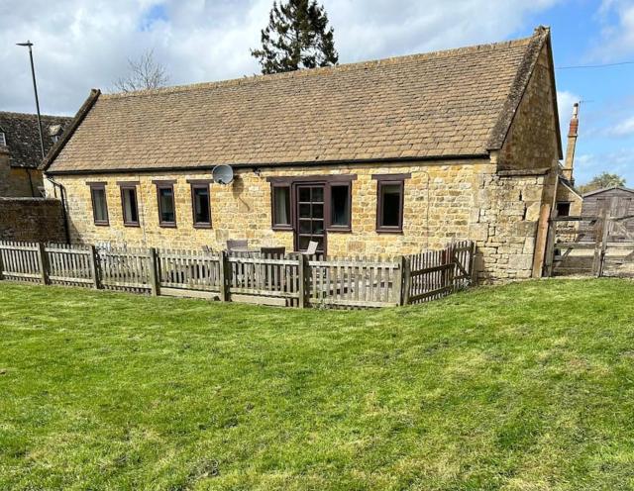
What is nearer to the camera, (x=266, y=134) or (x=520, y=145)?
(x=520, y=145)

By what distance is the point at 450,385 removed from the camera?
4656 millimetres

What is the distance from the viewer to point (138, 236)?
1636 centimetres

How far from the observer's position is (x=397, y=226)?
479 inches

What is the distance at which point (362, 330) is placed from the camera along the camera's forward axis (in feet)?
23.0

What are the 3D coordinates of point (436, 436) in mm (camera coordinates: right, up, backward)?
(1116, -1783, -3709)

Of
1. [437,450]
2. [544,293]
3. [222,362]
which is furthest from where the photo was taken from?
[544,293]

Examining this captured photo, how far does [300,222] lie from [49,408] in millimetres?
9713

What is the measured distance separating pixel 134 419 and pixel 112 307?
565 cm

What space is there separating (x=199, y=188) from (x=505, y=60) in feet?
37.1

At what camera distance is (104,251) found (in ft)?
35.4

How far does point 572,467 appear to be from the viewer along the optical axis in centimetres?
314

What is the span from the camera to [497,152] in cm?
1050

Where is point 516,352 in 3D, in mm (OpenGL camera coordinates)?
(2708, -1458, -5383)

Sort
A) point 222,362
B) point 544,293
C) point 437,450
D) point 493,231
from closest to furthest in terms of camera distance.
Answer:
point 437,450, point 222,362, point 544,293, point 493,231

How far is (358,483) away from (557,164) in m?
17.3

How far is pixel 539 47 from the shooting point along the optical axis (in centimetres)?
1224

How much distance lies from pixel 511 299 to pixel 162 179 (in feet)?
42.0

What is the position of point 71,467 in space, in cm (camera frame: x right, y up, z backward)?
(-215, -195, -348)

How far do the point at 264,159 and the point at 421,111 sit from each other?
211 inches

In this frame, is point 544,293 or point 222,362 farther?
point 544,293

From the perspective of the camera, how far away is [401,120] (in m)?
12.7

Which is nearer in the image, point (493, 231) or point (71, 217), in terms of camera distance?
point (493, 231)
